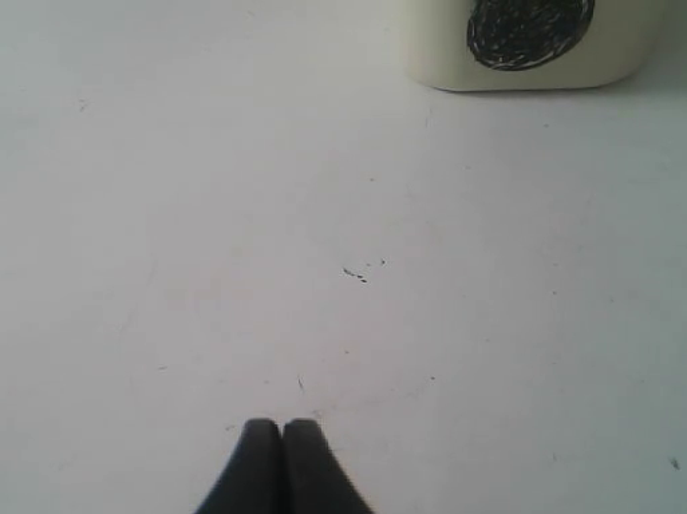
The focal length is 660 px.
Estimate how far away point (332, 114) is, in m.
0.430
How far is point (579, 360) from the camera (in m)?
0.276
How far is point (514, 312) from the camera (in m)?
0.298
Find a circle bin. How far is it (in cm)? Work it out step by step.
Position in the image: (529, 40)
Endpoints: (406, 45), (651, 45)
Size in the image = 651 − 406 = 245 px
Actual size ≈ 14.5 cm
Distance from the camera = focal length × actual size / size in the image = 660 × 14.5 / 245 = 39.1 cm
